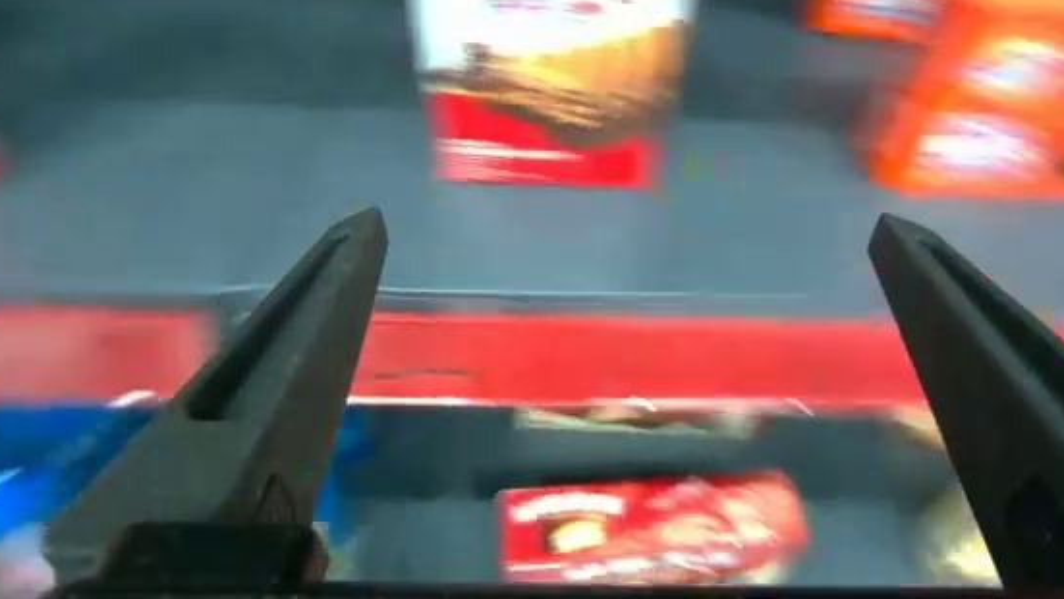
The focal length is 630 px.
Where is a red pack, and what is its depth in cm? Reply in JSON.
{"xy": [649, 526], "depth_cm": 52.1}
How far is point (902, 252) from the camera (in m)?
0.113
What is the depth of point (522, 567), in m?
0.514
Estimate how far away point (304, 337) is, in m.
0.088
